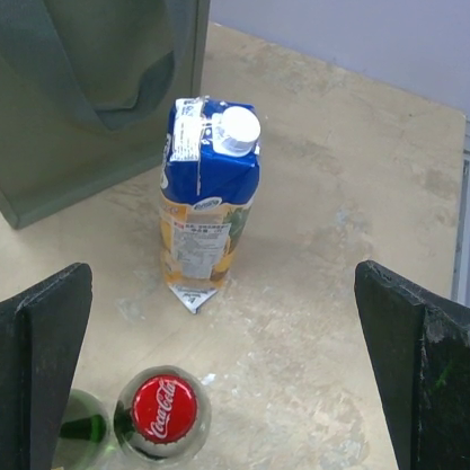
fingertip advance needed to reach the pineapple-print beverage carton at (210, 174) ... 13.6 cm
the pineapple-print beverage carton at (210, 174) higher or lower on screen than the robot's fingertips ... higher
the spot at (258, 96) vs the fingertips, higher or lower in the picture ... higher
